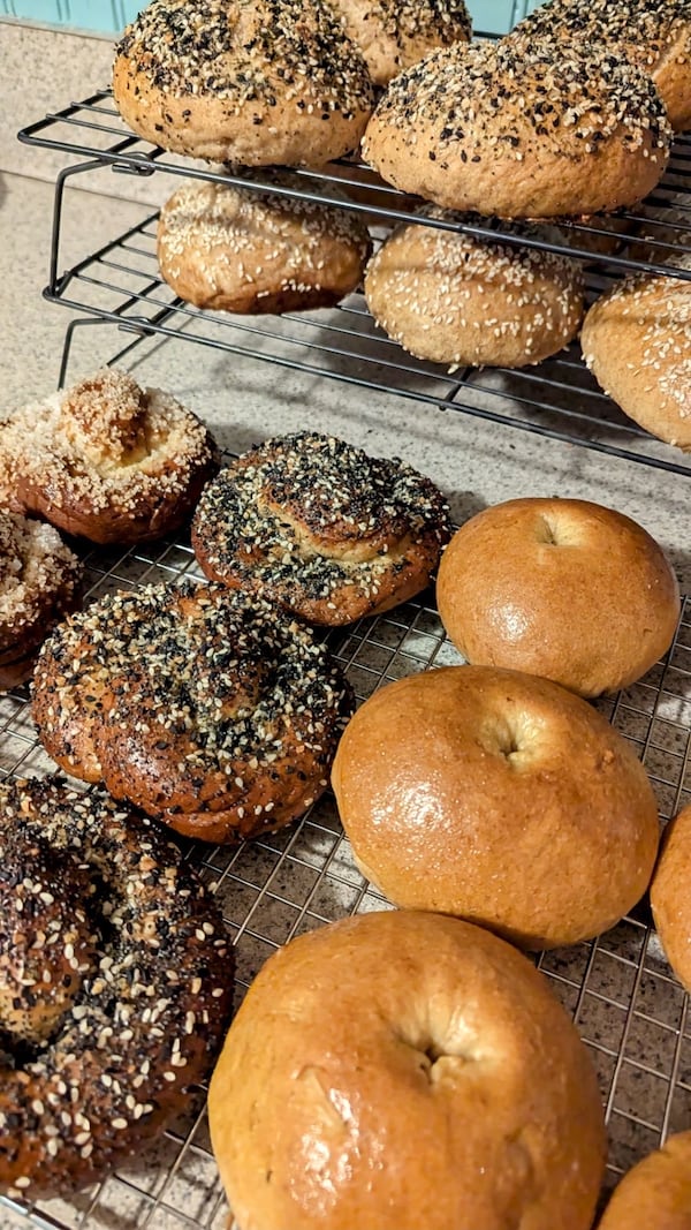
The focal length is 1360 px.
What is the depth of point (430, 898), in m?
0.42
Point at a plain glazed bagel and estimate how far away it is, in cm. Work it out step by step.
Location: (496, 805)
Edges: (344, 733), (650, 876)
Span in the image = √((650 − 344)² + (876 − 733)²) = 338 px
Physical span ≈ 10.5 cm
Depth = focal length × physical span / span in the image = 1360 × 10.5 / 338 = 42.2 cm
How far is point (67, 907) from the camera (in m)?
0.41
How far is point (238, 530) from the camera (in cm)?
54.1
